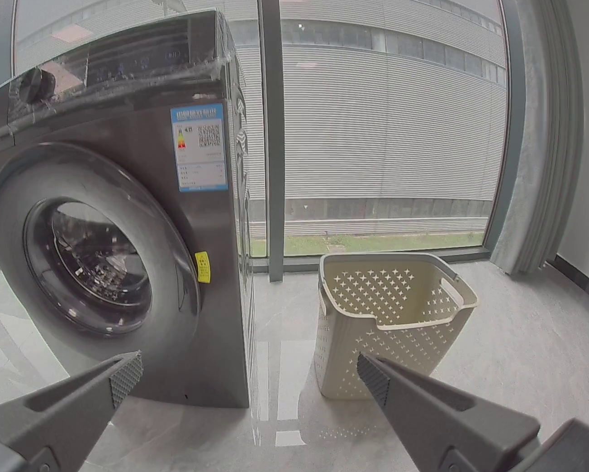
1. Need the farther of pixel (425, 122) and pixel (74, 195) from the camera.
pixel (425, 122)
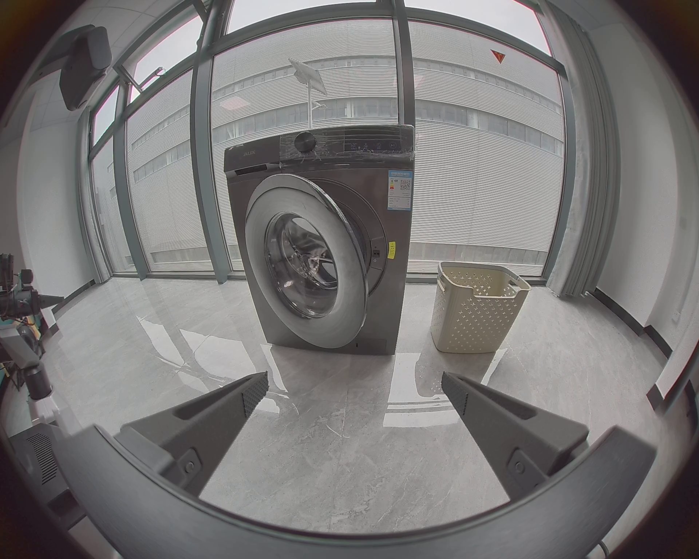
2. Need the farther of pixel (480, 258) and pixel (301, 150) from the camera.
pixel (480, 258)
